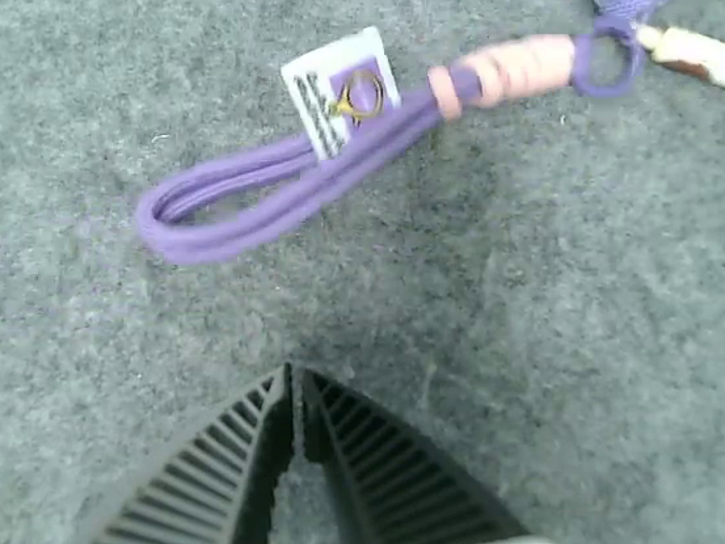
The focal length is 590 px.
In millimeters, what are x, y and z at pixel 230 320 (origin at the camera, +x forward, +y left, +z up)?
(159, 36, -13)

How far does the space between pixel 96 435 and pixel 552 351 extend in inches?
4.76

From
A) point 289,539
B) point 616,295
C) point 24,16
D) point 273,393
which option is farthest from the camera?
point 24,16

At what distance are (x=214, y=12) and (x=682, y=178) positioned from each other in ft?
0.495

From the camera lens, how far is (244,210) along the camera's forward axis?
0.552 ft

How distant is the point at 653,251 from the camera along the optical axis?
6.68 inches

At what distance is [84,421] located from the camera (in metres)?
0.149

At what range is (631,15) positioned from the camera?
191 mm

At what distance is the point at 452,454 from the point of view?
151mm

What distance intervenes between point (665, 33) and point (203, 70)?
0.141 metres

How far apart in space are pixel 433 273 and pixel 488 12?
89 mm

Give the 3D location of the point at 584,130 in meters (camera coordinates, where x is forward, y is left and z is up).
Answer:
(0.180, -0.066, 0.042)

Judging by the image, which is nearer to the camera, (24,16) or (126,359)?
(126,359)

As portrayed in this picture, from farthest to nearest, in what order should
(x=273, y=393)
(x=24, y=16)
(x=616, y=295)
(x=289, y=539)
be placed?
1. (x=24, y=16)
2. (x=616, y=295)
3. (x=289, y=539)
4. (x=273, y=393)

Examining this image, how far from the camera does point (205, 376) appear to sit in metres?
0.154

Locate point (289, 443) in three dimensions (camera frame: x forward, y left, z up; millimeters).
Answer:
(125, 16, -37)

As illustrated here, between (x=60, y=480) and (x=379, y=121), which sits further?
(x=379, y=121)

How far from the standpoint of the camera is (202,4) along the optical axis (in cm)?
19.0

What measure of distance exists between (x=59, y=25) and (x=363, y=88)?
9.9cm

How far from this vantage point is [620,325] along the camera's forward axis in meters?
0.163

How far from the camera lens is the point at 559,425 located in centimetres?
15.4

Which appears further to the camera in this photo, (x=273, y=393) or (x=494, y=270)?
(x=494, y=270)

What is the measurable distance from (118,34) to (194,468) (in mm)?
148
